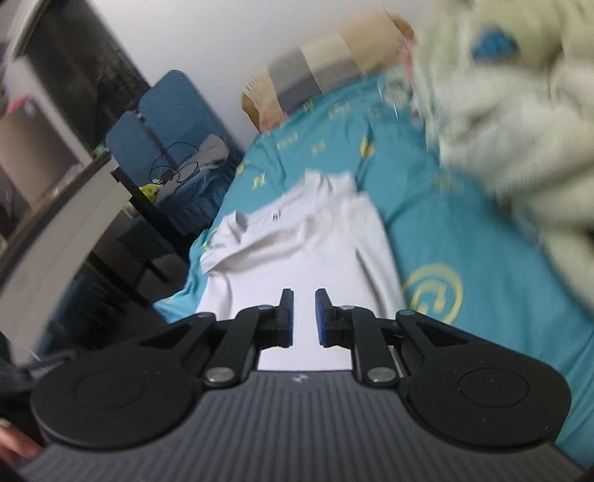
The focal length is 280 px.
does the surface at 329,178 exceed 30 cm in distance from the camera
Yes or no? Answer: Yes
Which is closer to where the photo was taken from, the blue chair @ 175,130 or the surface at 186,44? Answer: The surface at 186,44
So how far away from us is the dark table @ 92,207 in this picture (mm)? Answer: 682 mm
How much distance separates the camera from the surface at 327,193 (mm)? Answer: 446 mm
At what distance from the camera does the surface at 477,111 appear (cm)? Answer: 20.4 cm
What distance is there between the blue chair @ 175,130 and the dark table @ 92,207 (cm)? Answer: 80.0 cm
